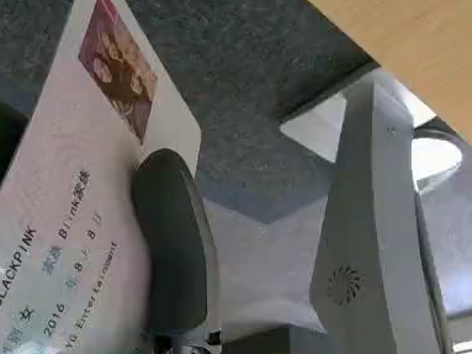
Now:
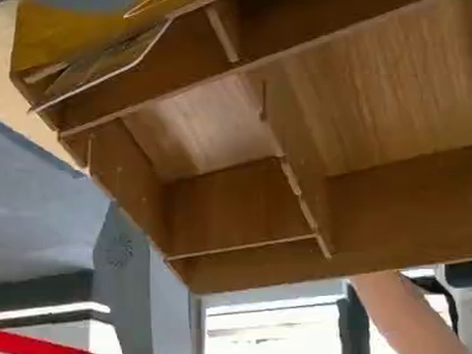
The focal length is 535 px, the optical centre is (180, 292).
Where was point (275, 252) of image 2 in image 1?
out of view
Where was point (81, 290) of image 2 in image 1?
[282, 347]
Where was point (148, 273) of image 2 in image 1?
[385, 304]
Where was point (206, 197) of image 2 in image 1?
out of view
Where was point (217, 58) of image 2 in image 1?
out of view
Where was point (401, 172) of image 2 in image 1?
out of view
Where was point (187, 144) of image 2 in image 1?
out of view
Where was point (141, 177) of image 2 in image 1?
out of view
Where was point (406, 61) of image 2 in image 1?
out of view
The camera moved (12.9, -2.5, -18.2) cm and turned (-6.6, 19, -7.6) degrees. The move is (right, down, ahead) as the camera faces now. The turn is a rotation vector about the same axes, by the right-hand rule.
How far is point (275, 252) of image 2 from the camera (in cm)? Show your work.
Match in image 1: out of view, so can't triangulate
Depth by eye ~ 31.7 cm
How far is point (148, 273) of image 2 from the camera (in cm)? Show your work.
Match in image 1: (385, 304)
Lens distortion: small
Corrected for the turn = (385, 304) rotated by (6.6, -19, 7.6) degrees = (200, 257)
Disparity in x = 200 - 148 = 52 px
Pixels from centre = 200 - 180 = 20 px
Depth = (focal length * move right - pixels from centre * move ahead) / disparity = (535 * 12.9 - 20 * (-18.2)) / 52 = (6901.5 - (-364)) / 52 = 7265.5 / 52 = 139.7 cm
